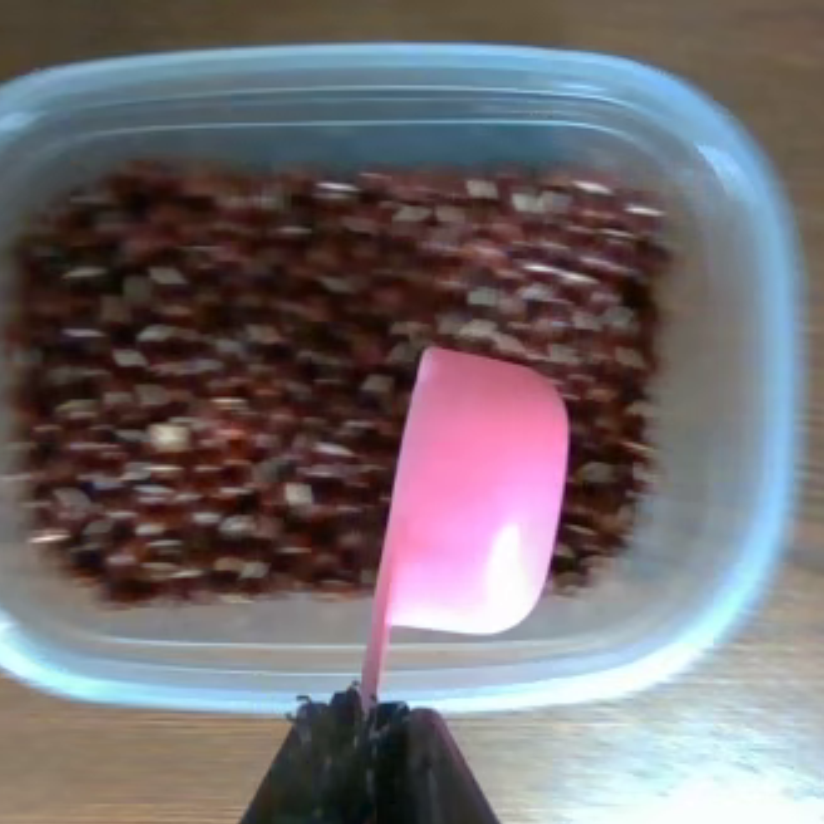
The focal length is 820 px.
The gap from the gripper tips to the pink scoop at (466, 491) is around 4 cm.
